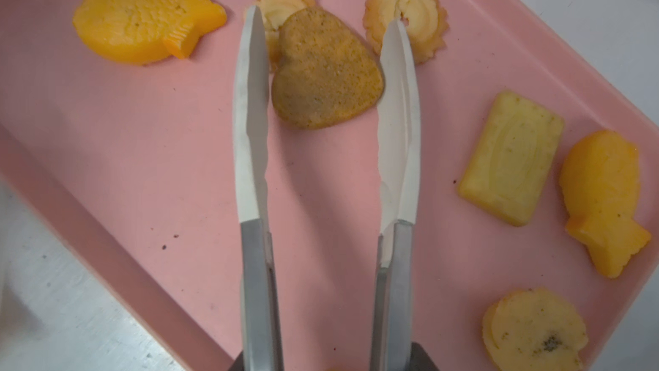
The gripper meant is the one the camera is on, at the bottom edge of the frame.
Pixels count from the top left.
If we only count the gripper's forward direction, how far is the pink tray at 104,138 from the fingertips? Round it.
Around 7 centimeters

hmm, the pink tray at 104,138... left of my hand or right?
Left

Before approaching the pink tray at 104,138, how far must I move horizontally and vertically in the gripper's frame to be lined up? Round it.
Left by 10 centimeters and up by 5 centimeters

